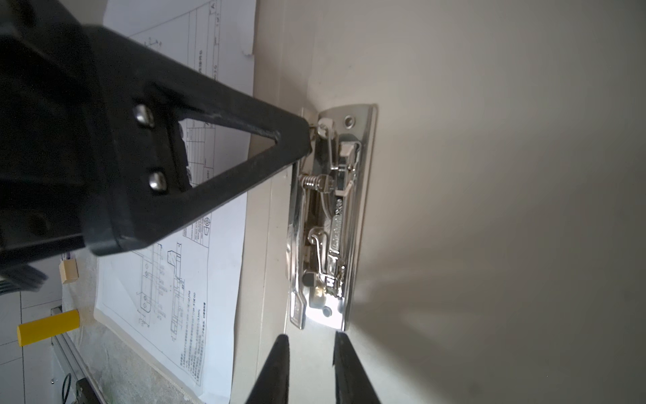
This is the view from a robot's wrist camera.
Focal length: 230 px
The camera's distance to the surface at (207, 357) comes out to eighteen centimetres.
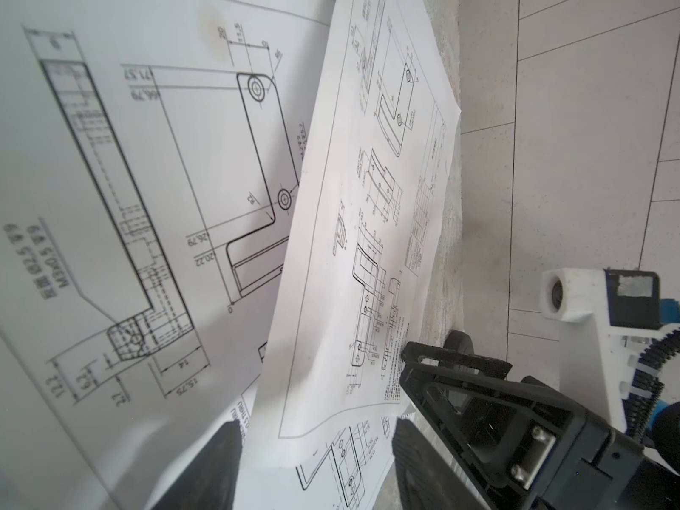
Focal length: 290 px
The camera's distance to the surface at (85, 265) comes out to seven centimetres.
